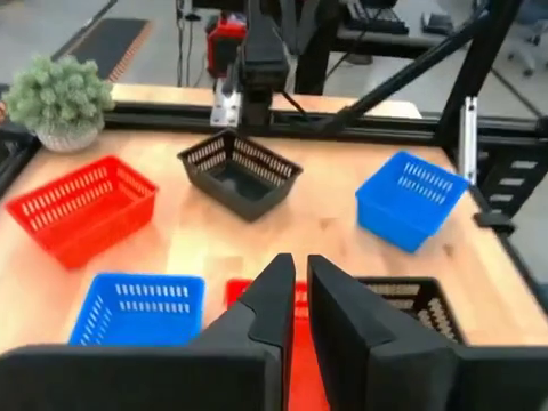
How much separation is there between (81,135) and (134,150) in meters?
0.08

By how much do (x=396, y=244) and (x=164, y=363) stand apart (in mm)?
509

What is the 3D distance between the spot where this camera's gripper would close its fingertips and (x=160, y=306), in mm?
329

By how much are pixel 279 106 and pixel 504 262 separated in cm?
48.2

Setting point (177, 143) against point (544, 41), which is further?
point (544, 41)

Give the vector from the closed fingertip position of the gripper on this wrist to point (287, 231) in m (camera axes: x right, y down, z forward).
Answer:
(0.010, 0.016, 0.410)

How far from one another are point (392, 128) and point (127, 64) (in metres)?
2.67

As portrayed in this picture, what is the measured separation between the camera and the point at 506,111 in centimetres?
276.3

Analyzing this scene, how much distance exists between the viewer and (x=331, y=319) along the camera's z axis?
0.08 metres

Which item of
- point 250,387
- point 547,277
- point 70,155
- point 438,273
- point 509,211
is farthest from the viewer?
point 547,277

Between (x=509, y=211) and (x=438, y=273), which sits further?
(x=509, y=211)

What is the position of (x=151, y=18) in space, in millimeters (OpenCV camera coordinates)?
(-1213, -1842, 3619)

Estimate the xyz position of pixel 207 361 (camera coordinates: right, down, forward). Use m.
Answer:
(-0.006, 0.015, 0.035)

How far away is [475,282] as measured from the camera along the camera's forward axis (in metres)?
0.48

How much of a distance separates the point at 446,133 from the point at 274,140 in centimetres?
32.1

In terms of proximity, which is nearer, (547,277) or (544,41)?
(547,277)

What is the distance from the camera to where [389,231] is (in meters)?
0.50

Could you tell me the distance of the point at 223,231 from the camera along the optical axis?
0.51m

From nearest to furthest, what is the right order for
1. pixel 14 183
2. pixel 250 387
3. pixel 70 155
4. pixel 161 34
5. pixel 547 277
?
pixel 250 387
pixel 14 183
pixel 70 155
pixel 547 277
pixel 161 34

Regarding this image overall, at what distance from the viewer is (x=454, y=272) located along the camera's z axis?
48.9 cm

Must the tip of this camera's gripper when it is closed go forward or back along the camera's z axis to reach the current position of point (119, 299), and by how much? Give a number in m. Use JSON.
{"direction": "forward", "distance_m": 0.279}

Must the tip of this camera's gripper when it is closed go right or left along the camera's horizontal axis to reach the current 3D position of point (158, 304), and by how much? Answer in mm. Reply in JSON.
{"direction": "left", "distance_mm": 133}

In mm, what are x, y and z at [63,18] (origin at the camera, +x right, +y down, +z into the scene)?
(-1969, -1744, 3398)

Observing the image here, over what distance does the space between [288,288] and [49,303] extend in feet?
1.39

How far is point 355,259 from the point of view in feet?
1.61

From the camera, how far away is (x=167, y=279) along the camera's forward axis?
0.38 m

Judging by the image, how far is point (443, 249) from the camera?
519 mm
